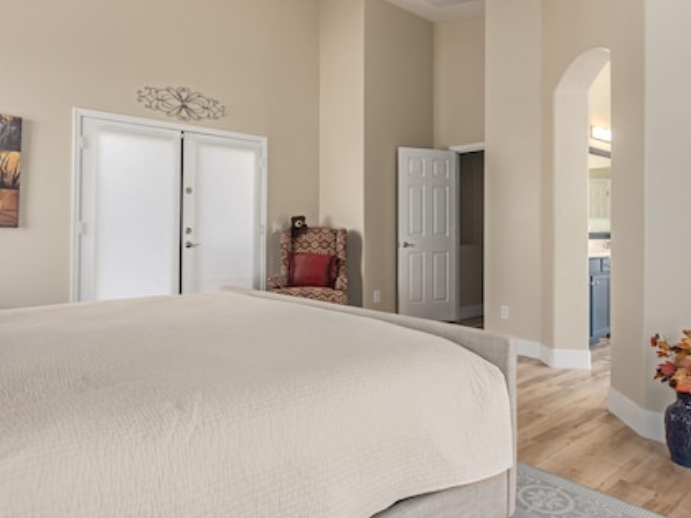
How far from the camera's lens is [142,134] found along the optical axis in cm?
414

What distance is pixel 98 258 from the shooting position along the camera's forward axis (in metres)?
3.93

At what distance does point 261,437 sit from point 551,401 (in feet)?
9.48

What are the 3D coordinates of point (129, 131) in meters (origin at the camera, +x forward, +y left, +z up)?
(4.05, 1.74, 1.03)

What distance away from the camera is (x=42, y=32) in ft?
11.5

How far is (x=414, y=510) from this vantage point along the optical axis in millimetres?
1412

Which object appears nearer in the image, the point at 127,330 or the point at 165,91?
the point at 127,330

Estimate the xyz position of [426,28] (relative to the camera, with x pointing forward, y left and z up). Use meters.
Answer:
(5.89, -0.92, 2.65)

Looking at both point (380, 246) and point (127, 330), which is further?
point (380, 246)

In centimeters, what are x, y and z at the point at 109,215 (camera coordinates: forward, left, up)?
(398, 186, 35)

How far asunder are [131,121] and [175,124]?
39 centimetres

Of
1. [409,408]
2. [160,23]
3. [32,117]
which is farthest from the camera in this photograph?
[160,23]

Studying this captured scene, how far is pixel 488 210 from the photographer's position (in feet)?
16.1

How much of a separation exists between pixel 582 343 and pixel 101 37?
4.49 meters

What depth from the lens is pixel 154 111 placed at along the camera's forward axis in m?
4.16

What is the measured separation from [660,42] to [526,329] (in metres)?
2.57

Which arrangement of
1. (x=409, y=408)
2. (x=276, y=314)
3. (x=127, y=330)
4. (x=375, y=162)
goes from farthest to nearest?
(x=375, y=162), (x=276, y=314), (x=127, y=330), (x=409, y=408)

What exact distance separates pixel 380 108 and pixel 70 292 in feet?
11.2

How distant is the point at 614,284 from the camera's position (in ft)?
10.9

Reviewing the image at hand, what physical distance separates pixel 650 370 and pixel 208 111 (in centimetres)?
384

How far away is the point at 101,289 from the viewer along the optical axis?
3.96 m

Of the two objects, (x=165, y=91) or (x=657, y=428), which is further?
(x=165, y=91)

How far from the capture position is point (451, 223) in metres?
6.00
